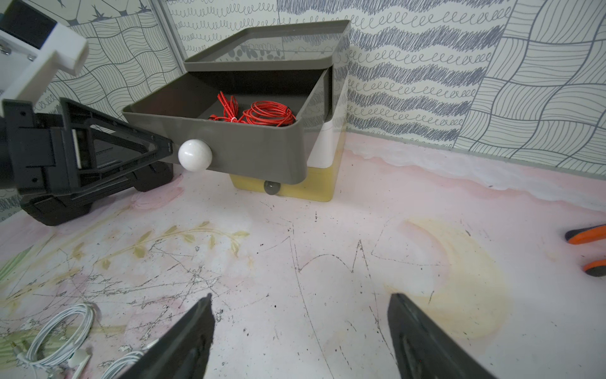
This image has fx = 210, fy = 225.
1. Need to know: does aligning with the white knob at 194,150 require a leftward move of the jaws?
Yes
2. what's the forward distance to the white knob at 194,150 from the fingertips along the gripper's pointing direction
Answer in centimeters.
Still 11.3 cm.
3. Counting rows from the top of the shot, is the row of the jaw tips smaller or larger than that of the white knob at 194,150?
The row number is larger for the jaw tips.
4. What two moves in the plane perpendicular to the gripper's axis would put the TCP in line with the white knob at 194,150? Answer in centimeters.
The gripper should go 9.3 cm to the left and 3.1 cm up.
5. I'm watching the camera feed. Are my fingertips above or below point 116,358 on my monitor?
The fingertips appear above point 116,358 in the image.
